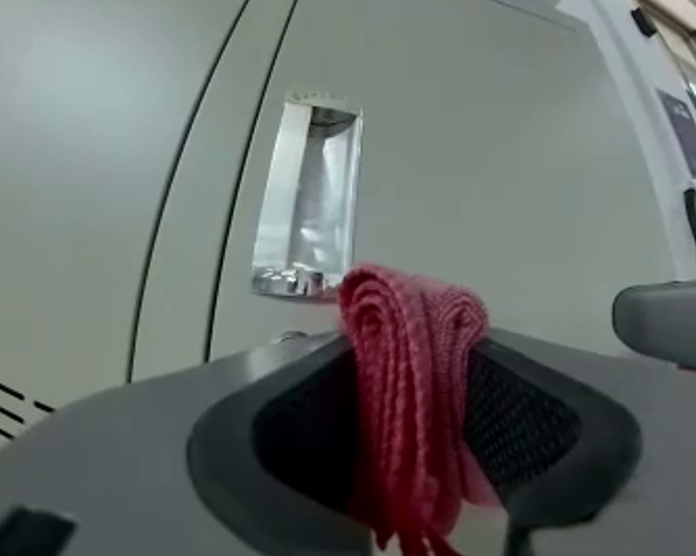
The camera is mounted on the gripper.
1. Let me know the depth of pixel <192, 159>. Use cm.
13.8
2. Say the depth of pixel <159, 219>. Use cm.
13.3
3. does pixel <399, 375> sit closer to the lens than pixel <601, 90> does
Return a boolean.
True
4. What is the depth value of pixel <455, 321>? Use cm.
8.9
